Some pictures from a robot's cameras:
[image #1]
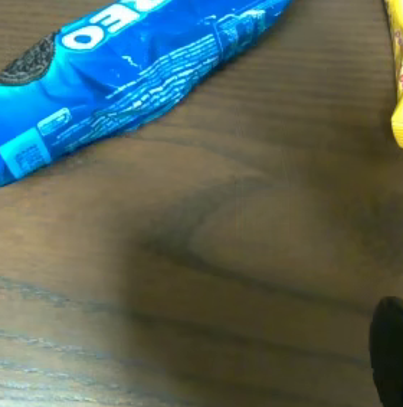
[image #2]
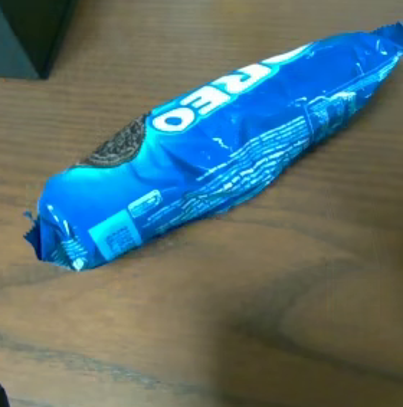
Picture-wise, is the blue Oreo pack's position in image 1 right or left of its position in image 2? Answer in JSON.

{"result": "left"}

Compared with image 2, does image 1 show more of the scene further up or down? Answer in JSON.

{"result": "down"}

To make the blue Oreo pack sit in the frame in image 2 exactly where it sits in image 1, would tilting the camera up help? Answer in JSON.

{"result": "no"}

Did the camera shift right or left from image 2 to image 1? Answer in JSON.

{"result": "right"}

